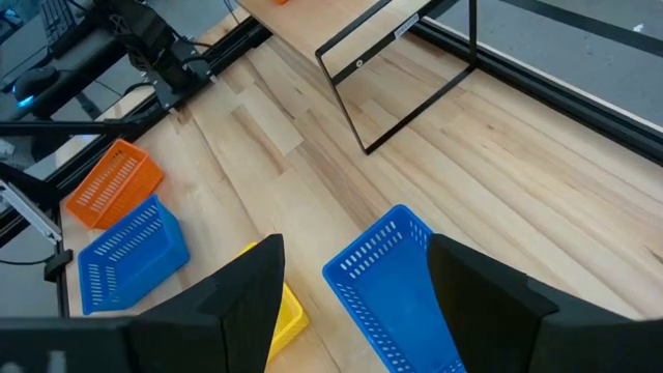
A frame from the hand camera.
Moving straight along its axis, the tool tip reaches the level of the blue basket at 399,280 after 22.2 cm.
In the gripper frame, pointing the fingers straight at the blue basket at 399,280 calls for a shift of 6.9 cm to the right and 17.4 cm down.
